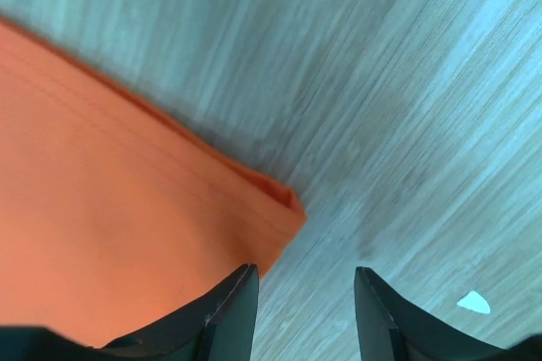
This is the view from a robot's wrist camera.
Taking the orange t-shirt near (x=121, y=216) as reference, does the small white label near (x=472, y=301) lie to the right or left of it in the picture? right
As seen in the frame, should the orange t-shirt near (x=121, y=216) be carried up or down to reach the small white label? down
